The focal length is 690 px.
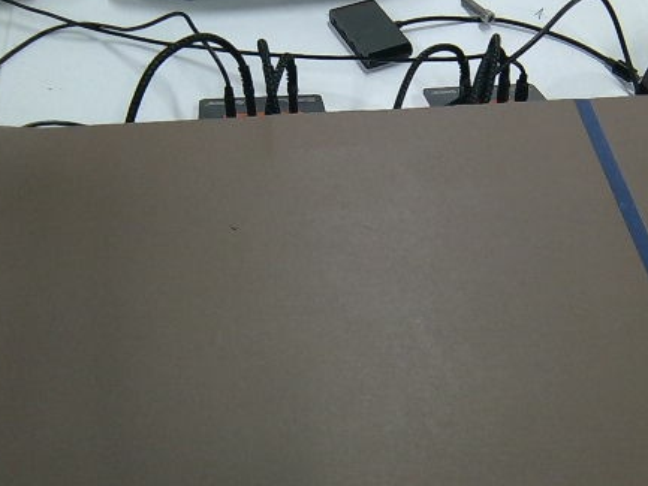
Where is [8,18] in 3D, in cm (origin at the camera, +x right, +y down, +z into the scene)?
(-26.5, -18.8, 60.9)

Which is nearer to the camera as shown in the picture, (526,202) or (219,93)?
(526,202)

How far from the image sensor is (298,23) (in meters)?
0.62

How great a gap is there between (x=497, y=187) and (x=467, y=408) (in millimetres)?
135

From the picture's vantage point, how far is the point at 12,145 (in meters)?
0.38

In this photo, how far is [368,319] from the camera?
0.33 meters

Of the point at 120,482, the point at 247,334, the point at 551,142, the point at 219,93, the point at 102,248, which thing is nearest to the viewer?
the point at 120,482

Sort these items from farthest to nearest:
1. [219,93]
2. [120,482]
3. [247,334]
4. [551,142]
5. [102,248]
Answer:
1. [219,93]
2. [551,142]
3. [102,248]
4. [247,334]
5. [120,482]

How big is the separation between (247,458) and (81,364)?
8.6 cm

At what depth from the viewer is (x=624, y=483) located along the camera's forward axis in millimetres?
285

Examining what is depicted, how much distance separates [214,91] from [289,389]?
327 millimetres

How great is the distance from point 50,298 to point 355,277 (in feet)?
0.47

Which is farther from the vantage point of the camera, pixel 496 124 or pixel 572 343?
pixel 496 124

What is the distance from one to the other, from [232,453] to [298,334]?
0.06m

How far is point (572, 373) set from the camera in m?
0.32

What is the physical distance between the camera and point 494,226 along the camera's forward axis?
0.36 meters

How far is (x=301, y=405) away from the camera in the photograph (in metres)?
0.30

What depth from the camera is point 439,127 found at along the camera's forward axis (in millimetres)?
407

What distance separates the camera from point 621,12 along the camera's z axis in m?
0.66

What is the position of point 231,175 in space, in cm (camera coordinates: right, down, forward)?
(-5.0, -3.6, 37.9)

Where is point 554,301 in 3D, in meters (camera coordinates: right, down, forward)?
(0.115, 0.029, 0.339)

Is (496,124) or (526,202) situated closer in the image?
(526,202)

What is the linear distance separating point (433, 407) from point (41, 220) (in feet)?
0.70
